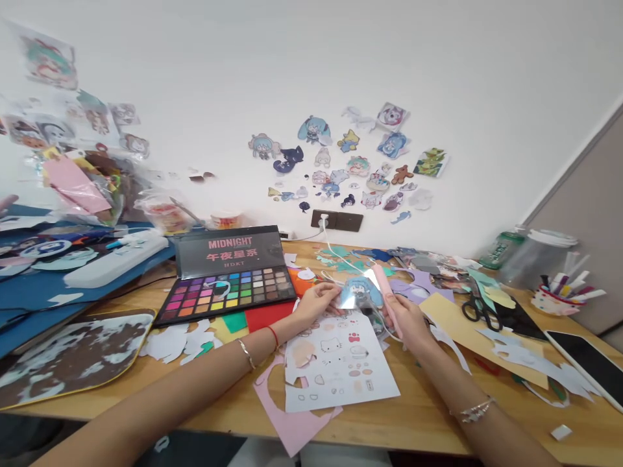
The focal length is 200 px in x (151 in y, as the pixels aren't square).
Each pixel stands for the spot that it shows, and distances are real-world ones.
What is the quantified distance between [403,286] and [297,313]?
31.1 cm

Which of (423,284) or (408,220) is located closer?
(423,284)

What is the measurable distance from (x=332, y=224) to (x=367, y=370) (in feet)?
1.696

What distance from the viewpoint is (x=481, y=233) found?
658mm

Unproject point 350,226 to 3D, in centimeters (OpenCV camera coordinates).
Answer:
(13.7, -3.1, 70.7)

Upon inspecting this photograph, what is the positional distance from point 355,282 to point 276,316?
6.77 inches

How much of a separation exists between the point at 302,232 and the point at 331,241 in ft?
0.378

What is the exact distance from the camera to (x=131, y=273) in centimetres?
46.4

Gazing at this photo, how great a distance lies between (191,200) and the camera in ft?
2.216

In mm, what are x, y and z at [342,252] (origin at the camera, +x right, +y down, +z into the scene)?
(109, 88, 703)

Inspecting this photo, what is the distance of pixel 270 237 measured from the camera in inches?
22.31

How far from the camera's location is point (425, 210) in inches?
25.38

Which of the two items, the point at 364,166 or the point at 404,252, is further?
the point at 404,252

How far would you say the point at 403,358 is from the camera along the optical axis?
33.5cm

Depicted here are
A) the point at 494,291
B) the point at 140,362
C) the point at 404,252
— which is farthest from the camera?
the point at 404,252

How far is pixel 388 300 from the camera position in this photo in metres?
0.364

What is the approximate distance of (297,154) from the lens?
595 mm

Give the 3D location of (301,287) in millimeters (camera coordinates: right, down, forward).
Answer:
(-22, 160, 462)

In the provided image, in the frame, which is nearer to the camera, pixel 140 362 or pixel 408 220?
pixel 140 362

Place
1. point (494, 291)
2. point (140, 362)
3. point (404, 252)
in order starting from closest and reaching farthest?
point (140, 362) → point (494, 291) → point (404, 252)

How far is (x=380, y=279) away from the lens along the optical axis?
1.312ft

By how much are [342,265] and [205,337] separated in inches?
15.33

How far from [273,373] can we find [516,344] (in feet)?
1.443
